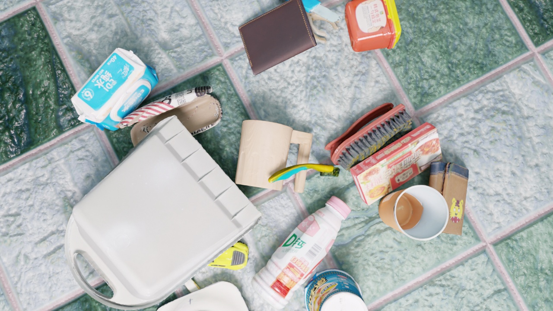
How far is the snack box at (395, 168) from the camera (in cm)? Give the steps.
Opposite edges: (356, 187), (438, 137)
Physical span across the view ≈ 15.9 cm
Apparent span = √((438 − 356)² + (187 − 137)²) = 96 px
Focal length ≈ 400 px
Distance from the camera = focal length × physical span ÷ apparent span = 400 × 15.9 ÷ 96 = 66.2 cm
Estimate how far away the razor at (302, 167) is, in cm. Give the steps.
Opposite edges: (270, 176), (339, 169)
Physical span across the view ≈ 11.0 cm
Apparent span = √((339 − 270)² + (176 − 169)²) = 69 px
Distance from the camera = focal length × physical span ÷ apparent span = 400 × 11.0 ÷ 69 = 63.8 cm
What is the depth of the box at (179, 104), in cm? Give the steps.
Opposite edges: (122, 127), (215, 98)
Physical span across the view ≈ 16.4 cm
Apparent span = √((215 − 122)² + (127 − 98)²) = 97 px
Distance from the camera = focal length × physical span ÷ apparent span = 400 × 16.4 ÷ 97 = 67.6 cm
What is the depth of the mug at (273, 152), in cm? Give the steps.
Opposite edges: (238, 150), (308, 161)
Physical span across the view ≈ 11.7 cm
Apparent span = √((308 − 238)² + (161 − 150)²) = 71 px
Distance from the camera = focal length × physical span ÷ apparent span = 400 × 11.7 ÷ 71 = 65.9 cm
